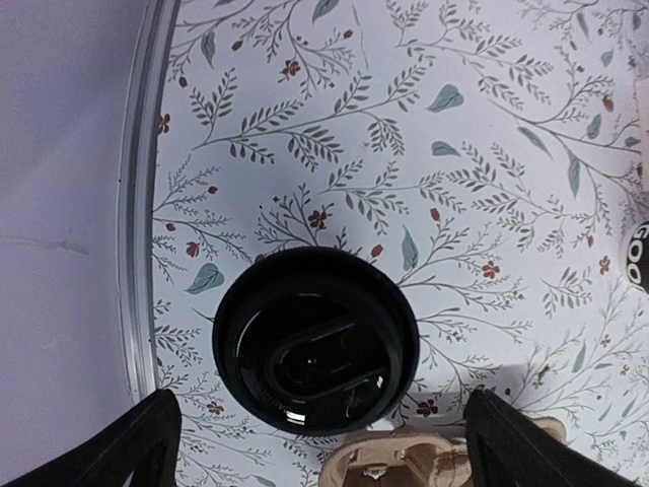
Operator: Which is the more distant of the spot at pixel 508,441 and the spot at pixel 168,88?
Robot: the spot at pixel 168,88
Operator: How far from the camera would you say the spot at pixel 501,193 is (cm)? A rough figure will do.
Robot: 24 centimetres
Operator: Depth to the spot at pixel 388,139, please. Report lengths in cm. A rough figure will do.
Robot: 24 centimetres
Operator: What's the range from the camera to the spot at pixel 178,134 (cm)? A rough figure will do.
Robot: 24 centimetres
Operator: The spot at pixel 353,113: less than 50 centimetres from camera? True or false?
Robot: true
Operator: More than 50 centimetres between the camera and the spot at pixel 508,60? True or false?
Robot: false
Operator: What distance is there between the spot at pixel 508,60 and the spot at pixel 388,139 (cm)? A rough figure will do.
Robot: 13 centimetres
